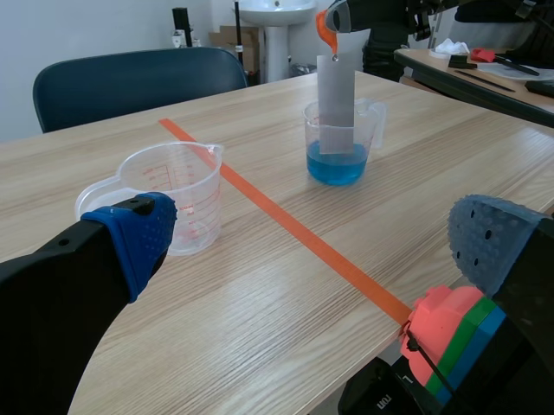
Are the camera and pixel (x=438, y=240) more than 700 millimetres apart? (Y/N) N
how far apart pixel (x=438, y=240) and pixel (x=35, y=67)
(in mm) Tell me briefly. Estimated: 1907 millimetres.
So is pixel (x=16, y=105) further from the camera than 1000 millimetres, would you say? (Y/N) Y
Say the depth of pixel (x=301, y=195). (in mm) Answer in a sentence. I'd say 423 millimetres.
